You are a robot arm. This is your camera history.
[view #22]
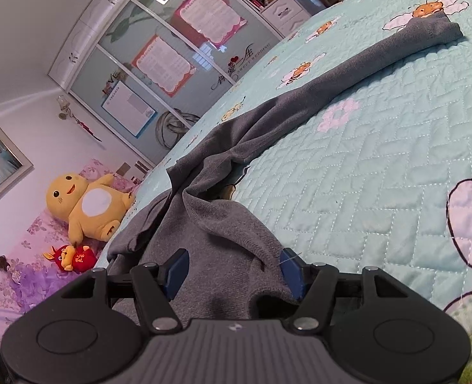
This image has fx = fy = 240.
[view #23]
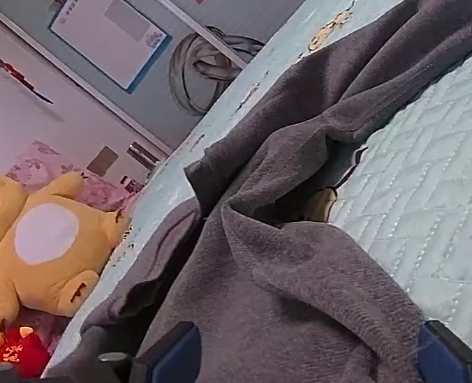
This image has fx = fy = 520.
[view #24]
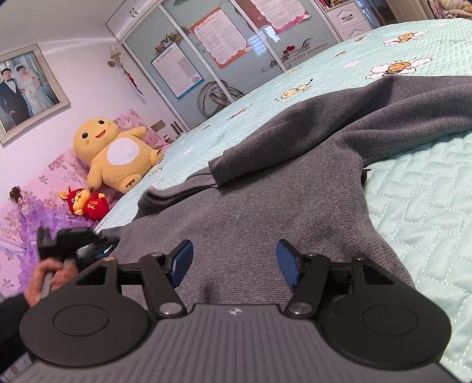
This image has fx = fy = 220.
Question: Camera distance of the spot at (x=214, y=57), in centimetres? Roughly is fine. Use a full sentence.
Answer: From the lens, the spot at (x=214, y=57) is about 206 cm away.

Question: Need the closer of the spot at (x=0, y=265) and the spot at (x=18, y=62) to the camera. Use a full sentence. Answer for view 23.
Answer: Comparing the spot at (x=0, y=265) with the spot at (x=18, y=62), the nearer to the camera is the spot at (x=0, y=265).

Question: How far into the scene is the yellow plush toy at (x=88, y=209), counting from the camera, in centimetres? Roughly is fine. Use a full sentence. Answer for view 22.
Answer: The yellow plush toy at (x=88, y=209) is at a depth of 131 cm.

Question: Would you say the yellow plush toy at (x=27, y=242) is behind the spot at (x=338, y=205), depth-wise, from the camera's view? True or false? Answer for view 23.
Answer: True

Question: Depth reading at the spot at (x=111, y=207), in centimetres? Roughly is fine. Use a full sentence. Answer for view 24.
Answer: The spot at (x=111, y=207) is at a depth of 115 cm.

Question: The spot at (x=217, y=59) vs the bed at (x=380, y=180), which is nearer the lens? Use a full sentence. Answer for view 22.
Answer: Out of the spot at (x=217, y=59) and the bed at (x=380, y=180), closest to the camera is the bed at (x=380, y=180).

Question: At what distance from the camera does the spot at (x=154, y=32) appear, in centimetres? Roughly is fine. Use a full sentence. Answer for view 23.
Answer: The camera is separated from the spot at (x=154, y=32) by 264 cm.

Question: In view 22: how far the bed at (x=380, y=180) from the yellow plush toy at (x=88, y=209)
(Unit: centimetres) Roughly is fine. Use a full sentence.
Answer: The distance from the bed at (x=380, y=180) to the yellow plush toy at (x=88, y=209) is 157 cm.

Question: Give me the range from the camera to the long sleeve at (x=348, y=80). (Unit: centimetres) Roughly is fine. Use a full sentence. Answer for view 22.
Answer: The z-distance from the camera to the long sleeve at (x=348, y=80) is 23 cm.

